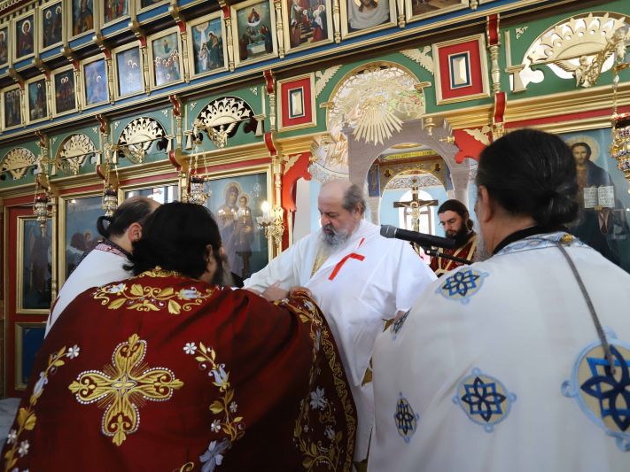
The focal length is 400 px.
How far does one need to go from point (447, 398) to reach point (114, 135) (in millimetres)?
6948

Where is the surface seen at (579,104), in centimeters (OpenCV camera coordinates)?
(245, -122, 377)

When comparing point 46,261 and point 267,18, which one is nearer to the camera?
point 267,18

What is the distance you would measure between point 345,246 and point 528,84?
8.90ft

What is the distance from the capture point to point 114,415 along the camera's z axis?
3.89ft

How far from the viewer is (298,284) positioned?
3055mm

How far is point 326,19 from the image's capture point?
4920 millimetres

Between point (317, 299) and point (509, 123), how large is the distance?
295 cm

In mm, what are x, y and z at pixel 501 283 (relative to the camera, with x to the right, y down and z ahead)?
(476, 122, 1033)

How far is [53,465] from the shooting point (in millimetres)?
1130

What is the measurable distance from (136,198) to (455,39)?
12.3 feet

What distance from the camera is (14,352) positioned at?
7486mm

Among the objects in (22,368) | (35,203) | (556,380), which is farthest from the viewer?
(22,368)

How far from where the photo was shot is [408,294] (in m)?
2.47

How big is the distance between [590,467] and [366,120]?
13.8ft

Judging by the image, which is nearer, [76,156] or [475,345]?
[475,345]

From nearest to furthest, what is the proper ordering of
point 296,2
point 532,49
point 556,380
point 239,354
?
point 556,380, point 239,354, point 532,49, point 296,2

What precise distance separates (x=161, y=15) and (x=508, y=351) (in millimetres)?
6524

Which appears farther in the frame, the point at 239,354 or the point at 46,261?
the point at 46,261

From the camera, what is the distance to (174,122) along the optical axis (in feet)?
19.4

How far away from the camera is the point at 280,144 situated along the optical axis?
5120mm

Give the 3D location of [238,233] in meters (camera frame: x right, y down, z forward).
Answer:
(-1.01, -0.04, 5.34)

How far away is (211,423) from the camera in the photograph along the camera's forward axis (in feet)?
4.19
